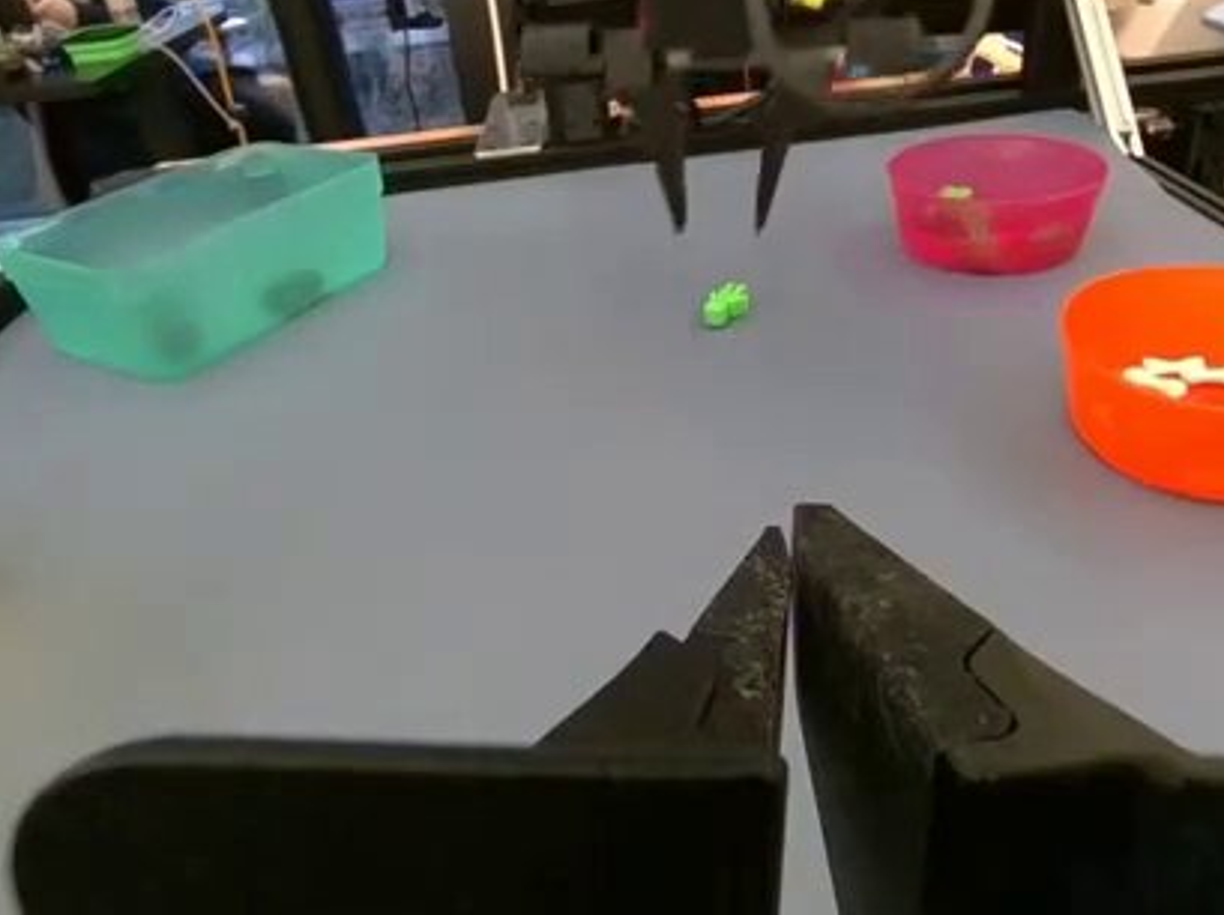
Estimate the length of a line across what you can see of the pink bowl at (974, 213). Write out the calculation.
Actual size ≈ 10.1 cm
Edges: (896, 203), (1093, 203)
Apparent size = 1093 - 896 = 197 px
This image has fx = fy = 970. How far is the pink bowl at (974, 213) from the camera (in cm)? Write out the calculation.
Depth = focal length × actual size / apparent size = 970 × 10.1 / 197 = 49.7 cm
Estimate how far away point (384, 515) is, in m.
0.38
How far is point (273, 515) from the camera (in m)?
0.39
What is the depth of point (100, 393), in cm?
49.9
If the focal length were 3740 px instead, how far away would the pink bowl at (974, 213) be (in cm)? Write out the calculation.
Depth = focal length × actual size / apparent size = 3740 × 10.1 / 197 = 191.7 cm
